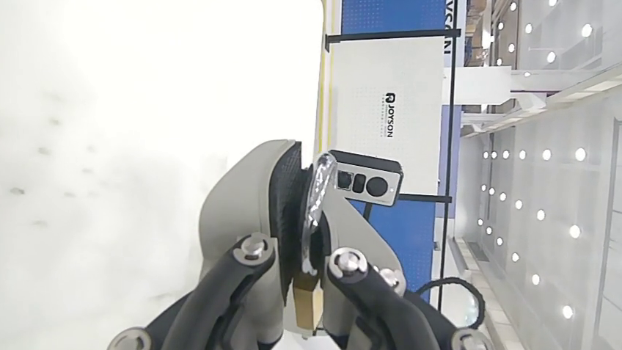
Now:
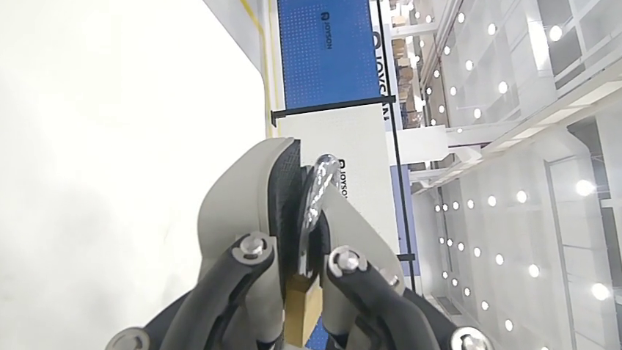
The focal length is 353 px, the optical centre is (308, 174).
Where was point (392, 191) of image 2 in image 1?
[440, 132]
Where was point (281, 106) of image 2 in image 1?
[336, 29]
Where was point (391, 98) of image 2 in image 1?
[456, 32]
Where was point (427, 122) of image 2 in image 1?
[493, 61]
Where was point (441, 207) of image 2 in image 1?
[489, 154]
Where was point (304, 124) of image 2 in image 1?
[357, 52]
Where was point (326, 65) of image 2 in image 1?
out of view
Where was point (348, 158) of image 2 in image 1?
[400, 93]
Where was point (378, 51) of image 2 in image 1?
out of view
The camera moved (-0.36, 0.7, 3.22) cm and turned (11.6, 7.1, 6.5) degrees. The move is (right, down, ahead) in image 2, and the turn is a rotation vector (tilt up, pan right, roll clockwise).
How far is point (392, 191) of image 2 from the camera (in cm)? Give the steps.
Same point in image 1: (440, 132)
Lens distortion: small
With the camera's turn undone = (440, 132) rotated by (-11.6, -7.1, -6.5) degrees = (390, 192)
Disparity in x = 390 − 392 = -2 px, too small to triangulate
Estimated depth ≈ 297.5 cm
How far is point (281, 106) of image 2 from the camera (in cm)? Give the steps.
Same point in image 1: (336, 29)
Lens distortion: small
With the camera's turn undone = (336, 29) rotated by (-11.6, -7.1, -6.5) degrees = (280, 107)
Disparity in x = 280 − 281 = -1 px, too small to triangulate
Estimated depth ≈ 332.4 cm
